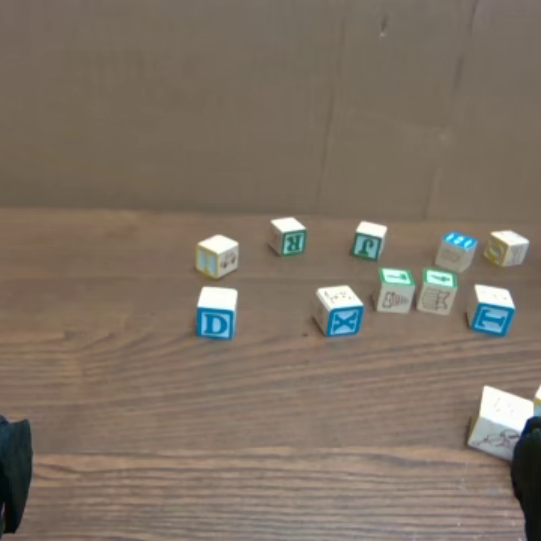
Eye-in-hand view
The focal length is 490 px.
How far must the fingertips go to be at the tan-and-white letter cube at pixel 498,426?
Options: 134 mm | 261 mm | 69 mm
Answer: 261 mm
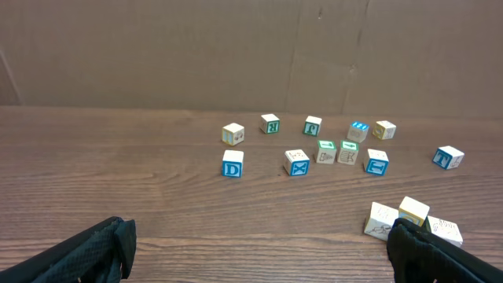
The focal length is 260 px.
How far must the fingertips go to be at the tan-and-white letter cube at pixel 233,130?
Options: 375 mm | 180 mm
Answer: 375 mm
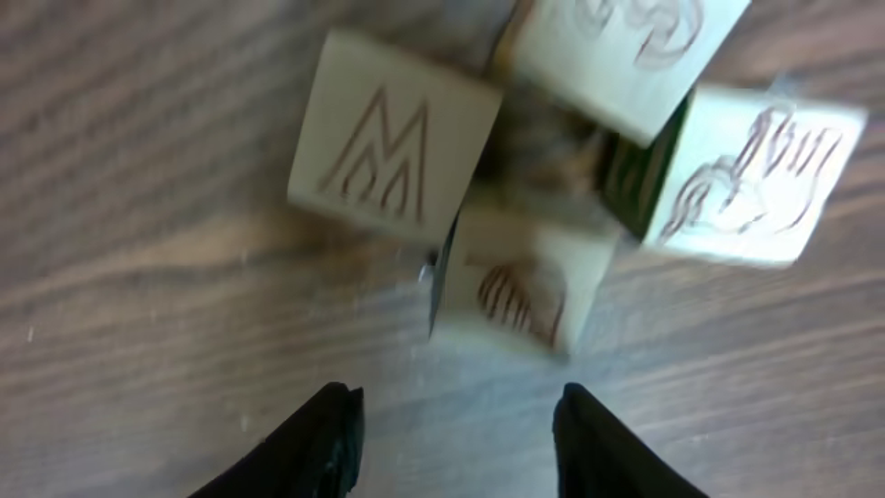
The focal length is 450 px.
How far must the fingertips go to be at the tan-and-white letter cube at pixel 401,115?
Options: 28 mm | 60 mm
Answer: 60 mm
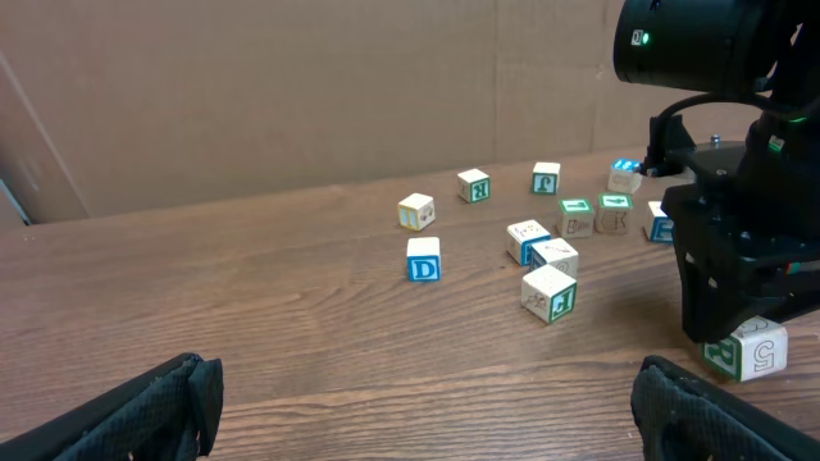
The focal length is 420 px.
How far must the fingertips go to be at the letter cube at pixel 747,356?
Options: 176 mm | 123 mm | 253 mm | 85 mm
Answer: 253 mm
